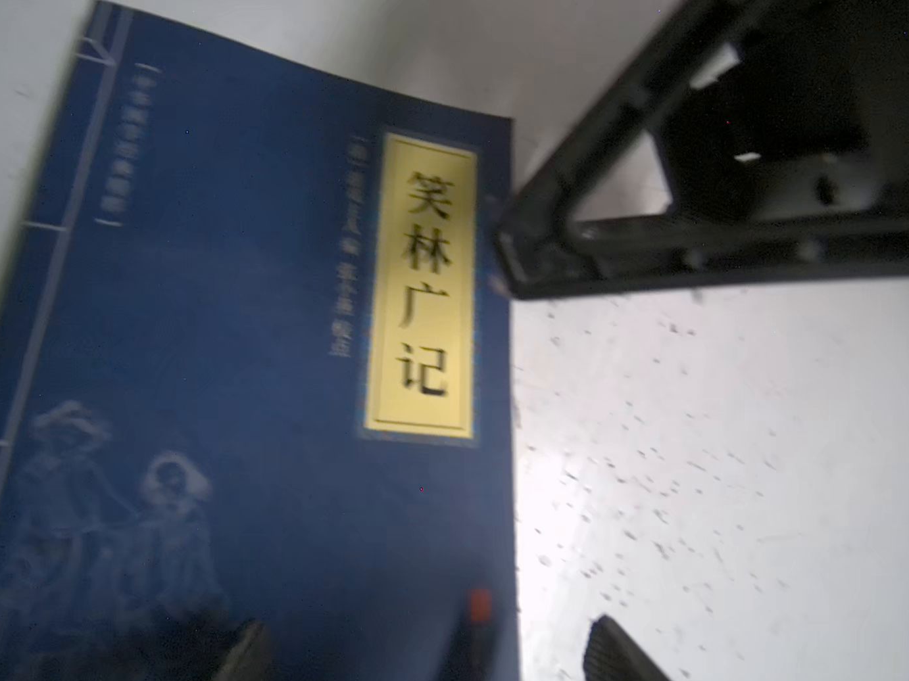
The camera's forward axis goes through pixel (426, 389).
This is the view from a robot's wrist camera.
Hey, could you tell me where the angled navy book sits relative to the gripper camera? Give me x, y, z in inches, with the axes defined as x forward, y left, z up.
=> (4.3, 1.9, -0.6)
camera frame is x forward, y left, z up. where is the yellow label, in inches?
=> (5.5, 0.0, 1.8)
